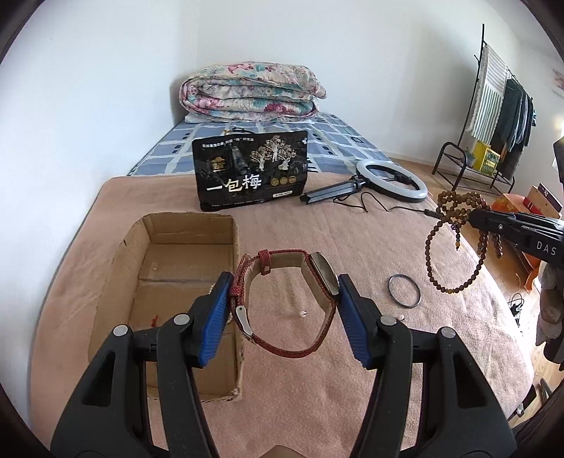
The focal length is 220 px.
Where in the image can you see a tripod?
[391,180]

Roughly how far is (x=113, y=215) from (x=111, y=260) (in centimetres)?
14.0

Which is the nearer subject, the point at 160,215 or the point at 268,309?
the point at 268,309

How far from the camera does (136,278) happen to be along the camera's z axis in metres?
0.269

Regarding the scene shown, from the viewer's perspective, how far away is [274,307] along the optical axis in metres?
0.283

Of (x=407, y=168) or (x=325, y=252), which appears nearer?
(x=325, y=252)

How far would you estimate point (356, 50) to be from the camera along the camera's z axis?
3.838ft

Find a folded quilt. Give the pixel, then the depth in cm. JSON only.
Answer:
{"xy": [250, 91], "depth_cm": 92.7}

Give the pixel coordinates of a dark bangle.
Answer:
(404, 291)

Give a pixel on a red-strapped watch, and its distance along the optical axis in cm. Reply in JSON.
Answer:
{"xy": [282, 299], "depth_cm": 29.5}

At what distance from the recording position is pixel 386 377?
0.047m

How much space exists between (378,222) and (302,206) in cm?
17.6

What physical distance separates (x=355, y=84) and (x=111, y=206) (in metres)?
1.695

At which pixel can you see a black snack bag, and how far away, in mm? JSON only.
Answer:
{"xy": [252, 176], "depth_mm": 430}

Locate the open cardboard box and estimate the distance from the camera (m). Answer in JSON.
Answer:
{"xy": [226, 226], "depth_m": 0.333}

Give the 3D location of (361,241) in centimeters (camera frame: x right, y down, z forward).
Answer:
(15.3, 3.8, 40.6)

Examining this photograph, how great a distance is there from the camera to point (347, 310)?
9.1 centimetres

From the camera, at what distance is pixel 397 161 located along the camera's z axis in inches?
68.31

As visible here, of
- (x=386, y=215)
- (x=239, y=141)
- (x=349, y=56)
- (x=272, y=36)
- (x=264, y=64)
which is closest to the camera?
(x=239, y=141)

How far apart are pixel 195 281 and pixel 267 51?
1513 mm

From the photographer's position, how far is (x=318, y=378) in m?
0.208

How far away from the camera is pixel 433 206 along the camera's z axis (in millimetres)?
556

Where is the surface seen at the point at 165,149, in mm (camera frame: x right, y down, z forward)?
(-445, -274, 708)
